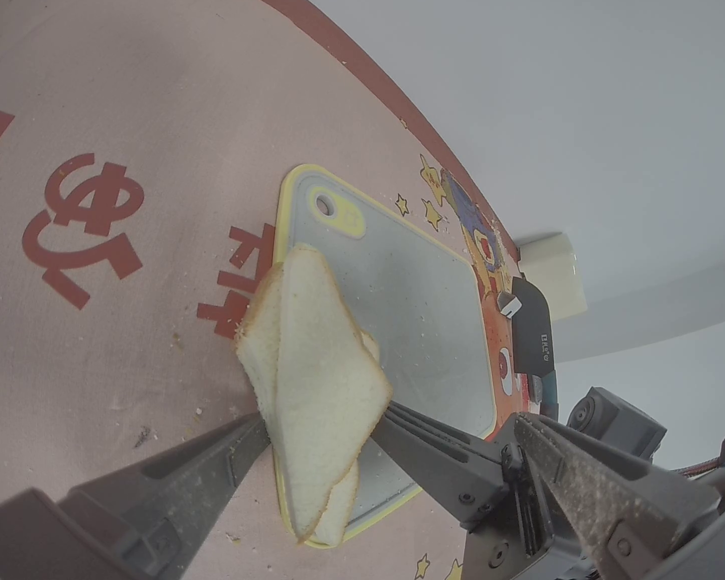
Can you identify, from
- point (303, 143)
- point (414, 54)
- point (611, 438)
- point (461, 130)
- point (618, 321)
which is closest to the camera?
point (611, 438)

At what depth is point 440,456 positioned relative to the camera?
0.322 feet

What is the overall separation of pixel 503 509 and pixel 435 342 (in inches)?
5.27

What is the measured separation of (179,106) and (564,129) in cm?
55.6

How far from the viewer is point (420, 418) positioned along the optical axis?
12.5cm

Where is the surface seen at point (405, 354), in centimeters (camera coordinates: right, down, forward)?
(2.9, 4.3, 17.1)

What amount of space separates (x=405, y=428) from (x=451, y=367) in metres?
0.112

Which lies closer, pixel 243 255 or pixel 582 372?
pixel 243 255

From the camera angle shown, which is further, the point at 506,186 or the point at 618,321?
the point at 618,321

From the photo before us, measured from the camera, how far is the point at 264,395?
8.8 centimetres

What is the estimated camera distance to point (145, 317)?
7.6 cm

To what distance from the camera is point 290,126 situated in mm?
148

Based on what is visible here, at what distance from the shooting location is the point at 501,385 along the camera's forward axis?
309 millimetres

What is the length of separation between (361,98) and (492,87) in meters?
0.241

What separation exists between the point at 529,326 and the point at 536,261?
34.1 centimetres

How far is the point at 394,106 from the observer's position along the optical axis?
29.1 centimetres

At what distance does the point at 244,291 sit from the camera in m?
0.106

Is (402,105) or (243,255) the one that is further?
(402,105)

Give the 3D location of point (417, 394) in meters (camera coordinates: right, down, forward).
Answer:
(0.037, 0.071, 0.168)

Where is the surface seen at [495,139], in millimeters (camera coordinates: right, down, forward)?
(235, -274, 395)

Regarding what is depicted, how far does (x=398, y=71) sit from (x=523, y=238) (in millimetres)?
588

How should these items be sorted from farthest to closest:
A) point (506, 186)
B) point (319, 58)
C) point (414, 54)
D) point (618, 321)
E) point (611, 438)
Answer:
point (618, 321) → point (506, 186) → point (414, 54) → point (319, 58) → point (611, 438)

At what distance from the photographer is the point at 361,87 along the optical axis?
0.239 m
